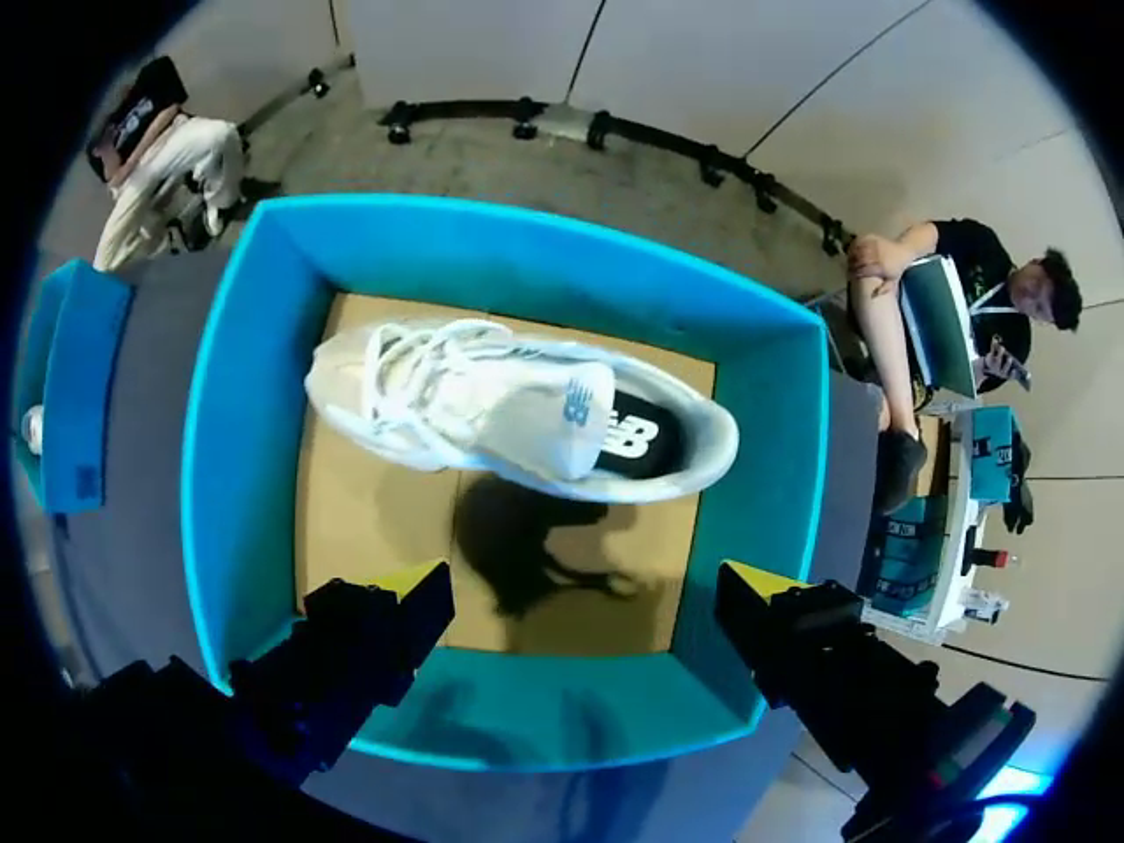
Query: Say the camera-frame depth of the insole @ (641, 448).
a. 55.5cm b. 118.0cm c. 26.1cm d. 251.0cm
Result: c.
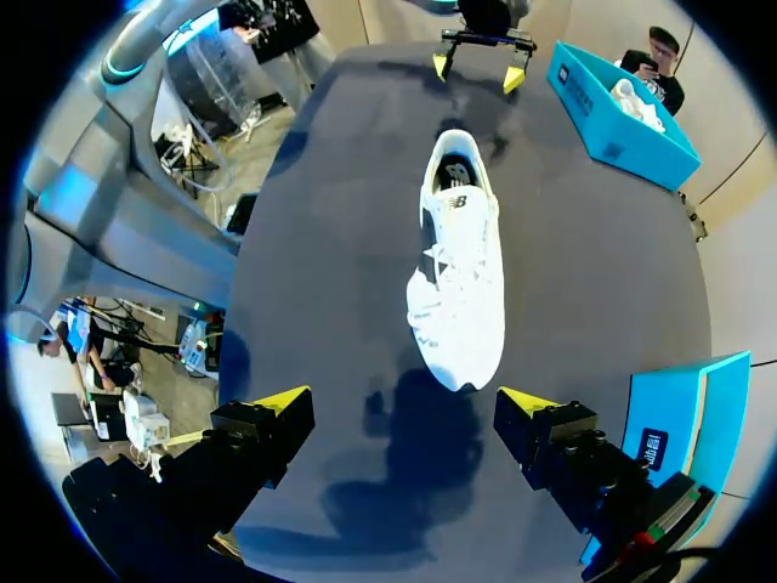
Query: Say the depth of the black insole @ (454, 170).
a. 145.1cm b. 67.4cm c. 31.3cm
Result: c.
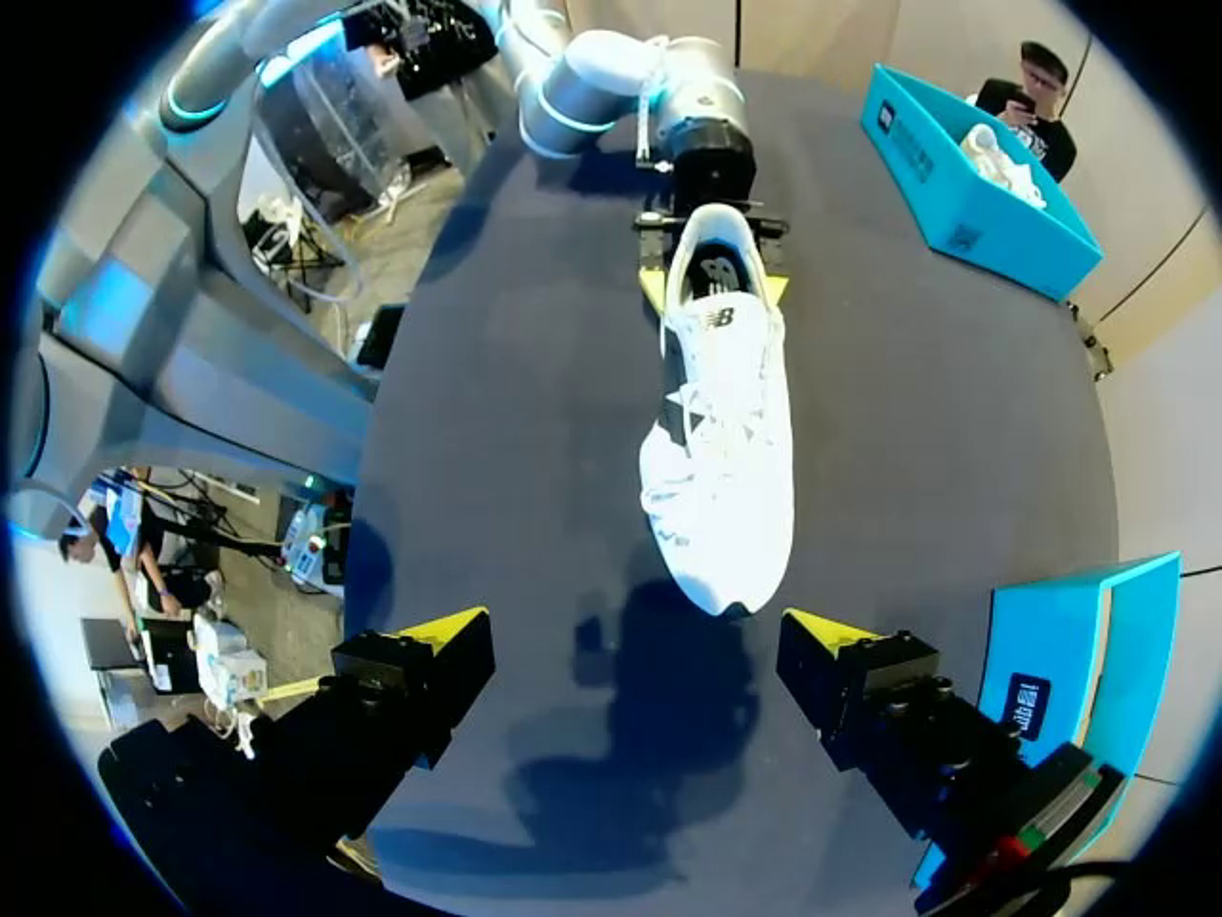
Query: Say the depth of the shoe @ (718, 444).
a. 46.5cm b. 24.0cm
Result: b.
